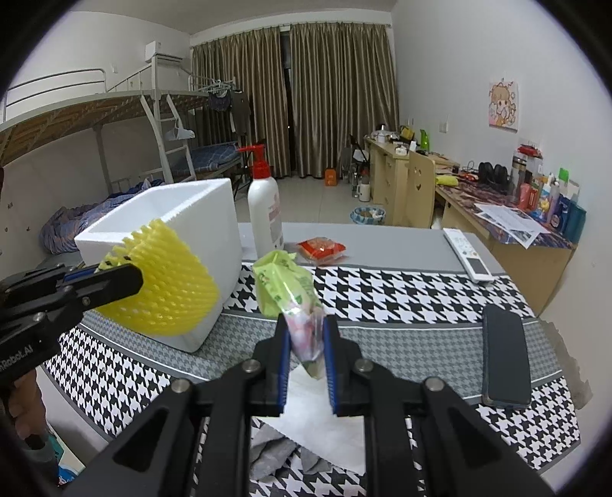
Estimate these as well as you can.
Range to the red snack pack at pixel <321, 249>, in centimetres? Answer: The red snack pack at pixel <321, 249> sits about 39.7 centimetres away.
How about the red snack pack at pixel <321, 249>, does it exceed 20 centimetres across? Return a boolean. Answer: False
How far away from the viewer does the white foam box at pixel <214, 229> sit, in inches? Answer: That's 10.9 inches.
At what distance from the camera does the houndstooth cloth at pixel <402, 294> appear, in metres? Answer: I'd say 0.327 metres.
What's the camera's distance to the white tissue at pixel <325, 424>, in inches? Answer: It's roughly 6.5 inches from the lens.
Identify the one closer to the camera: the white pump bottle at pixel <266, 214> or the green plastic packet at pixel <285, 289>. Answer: The green plastic packet is closer.
